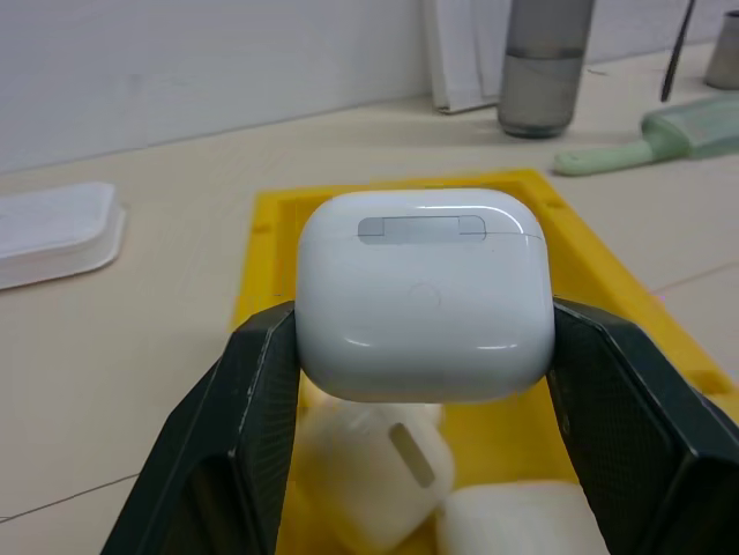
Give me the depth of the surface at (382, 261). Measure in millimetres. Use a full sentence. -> From the lens, the surface at (382, 261) is about 90 mm away.
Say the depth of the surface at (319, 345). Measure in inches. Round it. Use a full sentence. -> In camera coordinates, the surface at (319, 345) has a depth of 3 in.
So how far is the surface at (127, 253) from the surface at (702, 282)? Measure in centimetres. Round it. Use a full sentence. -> The distance from the surface at (127, 253) to the surface at (702, 282) is 37 cm.
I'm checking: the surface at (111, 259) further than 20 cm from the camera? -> yes
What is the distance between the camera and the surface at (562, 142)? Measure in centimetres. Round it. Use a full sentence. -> From where the picture was taken, the surface at (562, 142) is about 44 cm away.
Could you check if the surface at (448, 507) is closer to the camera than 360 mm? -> yes
